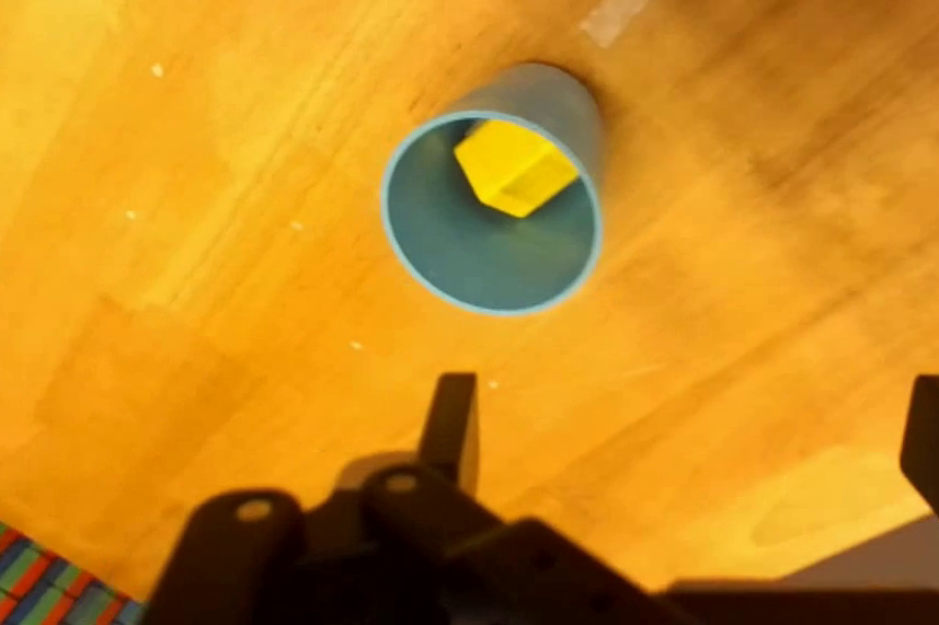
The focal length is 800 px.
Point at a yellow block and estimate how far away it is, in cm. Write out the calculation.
Position in the image: (520, 172)
Edge pixels: (473, 129), (546, 201)
Size in pixels = sqrt((546 - 473)^2 + (201 - 129)^2) = 103 px
Real size ≈ 4.0 cm
Depth = focal length * real size / size in pixels = 800 * 4.0 / 103 = 31.1 cm
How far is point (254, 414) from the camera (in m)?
0.48
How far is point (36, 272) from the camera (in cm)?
44.2
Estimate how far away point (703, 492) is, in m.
0.45
